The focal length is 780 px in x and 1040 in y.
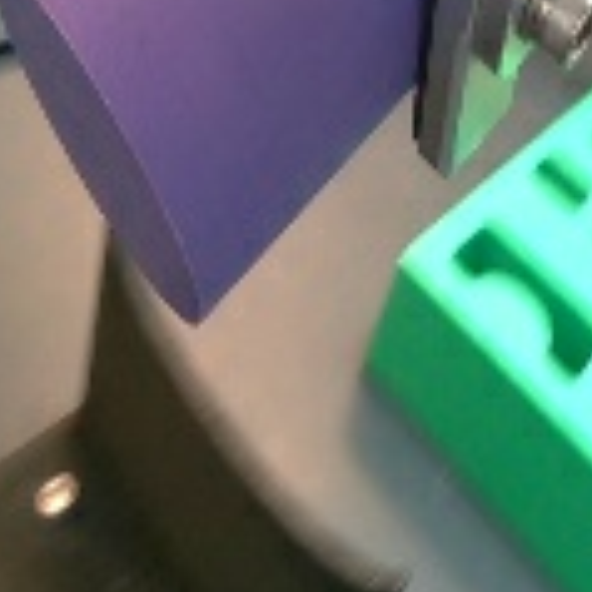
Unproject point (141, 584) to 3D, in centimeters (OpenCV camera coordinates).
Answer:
(-4.9, 6.7, 25.6)

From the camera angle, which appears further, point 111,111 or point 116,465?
point 116,465

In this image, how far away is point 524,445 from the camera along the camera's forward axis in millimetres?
304

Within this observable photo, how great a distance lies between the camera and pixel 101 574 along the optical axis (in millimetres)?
254

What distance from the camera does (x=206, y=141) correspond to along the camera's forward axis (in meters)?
0.11

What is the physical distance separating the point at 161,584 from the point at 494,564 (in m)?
0.13

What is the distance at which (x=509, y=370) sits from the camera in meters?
0.30

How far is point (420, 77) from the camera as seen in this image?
0.13 m

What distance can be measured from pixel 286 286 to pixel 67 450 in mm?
123

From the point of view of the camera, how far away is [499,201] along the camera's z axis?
14.20 inches

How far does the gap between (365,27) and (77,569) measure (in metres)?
0.18

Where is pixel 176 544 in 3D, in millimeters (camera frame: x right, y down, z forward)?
(-39, 60, 262)

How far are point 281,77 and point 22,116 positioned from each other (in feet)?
0.96

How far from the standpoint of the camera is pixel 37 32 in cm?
11.6

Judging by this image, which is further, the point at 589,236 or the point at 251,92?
the point at 589,236

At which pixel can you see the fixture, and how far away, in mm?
[87, 544], 258 mm

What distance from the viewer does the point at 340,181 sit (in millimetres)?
421

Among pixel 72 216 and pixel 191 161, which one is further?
pixel 72 216
